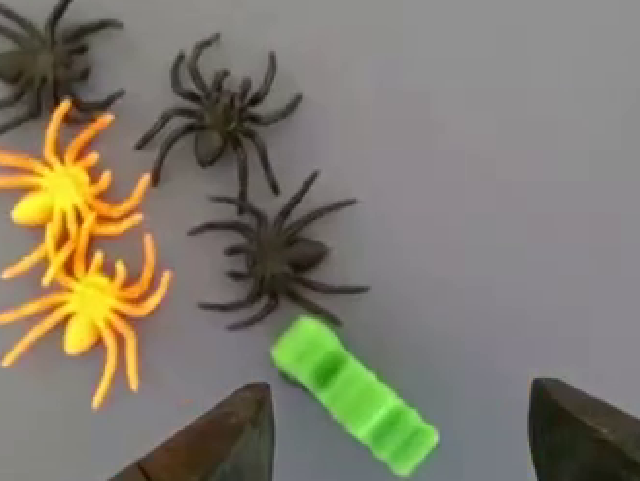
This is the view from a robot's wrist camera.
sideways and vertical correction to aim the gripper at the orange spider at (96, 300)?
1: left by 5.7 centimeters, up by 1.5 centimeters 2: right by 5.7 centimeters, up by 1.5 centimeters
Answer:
1: left by 5.7 centimeters, up by 1.5 centimeters
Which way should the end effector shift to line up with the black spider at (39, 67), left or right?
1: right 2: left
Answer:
2: left
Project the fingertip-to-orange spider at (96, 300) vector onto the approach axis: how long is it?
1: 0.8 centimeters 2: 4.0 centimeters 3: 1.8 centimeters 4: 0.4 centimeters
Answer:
3: 1.8 centimeters
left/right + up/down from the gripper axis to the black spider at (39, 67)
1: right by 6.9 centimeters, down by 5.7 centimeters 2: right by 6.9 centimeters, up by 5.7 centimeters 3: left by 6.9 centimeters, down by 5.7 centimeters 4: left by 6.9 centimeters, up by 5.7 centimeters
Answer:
4: left by 6.9 centimeters, up by 5.7 centimeters
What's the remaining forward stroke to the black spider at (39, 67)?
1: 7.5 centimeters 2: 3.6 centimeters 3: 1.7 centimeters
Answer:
2: 3.6 centimeters
